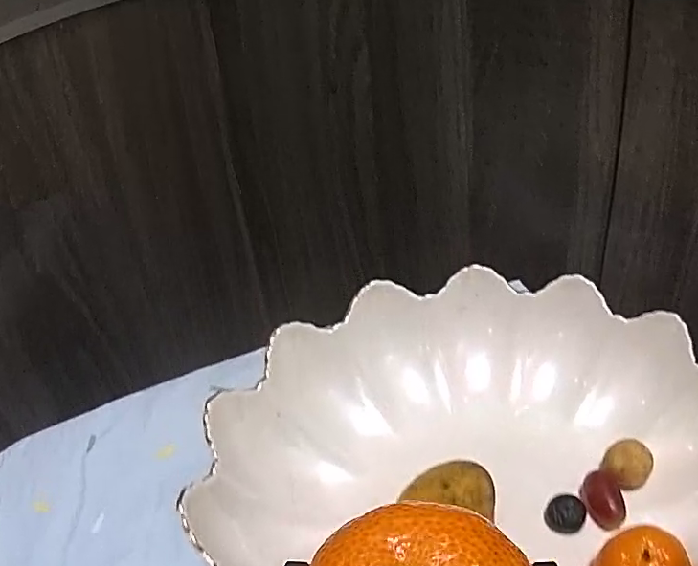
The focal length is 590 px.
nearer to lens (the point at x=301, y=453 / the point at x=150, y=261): point at x=301, y=453
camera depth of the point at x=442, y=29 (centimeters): 41.6
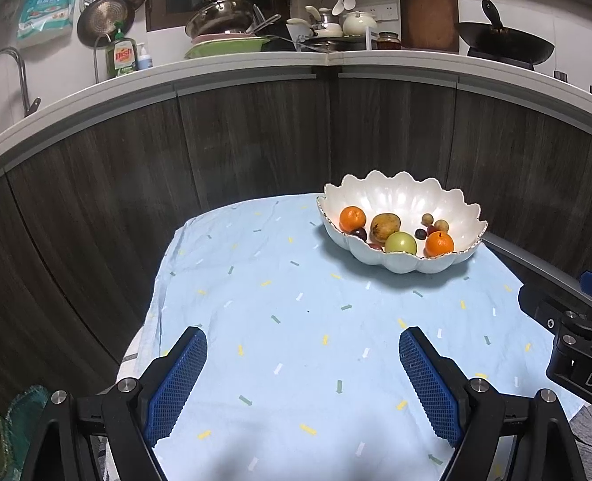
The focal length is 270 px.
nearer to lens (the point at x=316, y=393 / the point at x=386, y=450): point at x=386, y=450
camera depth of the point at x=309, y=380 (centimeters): 25.0
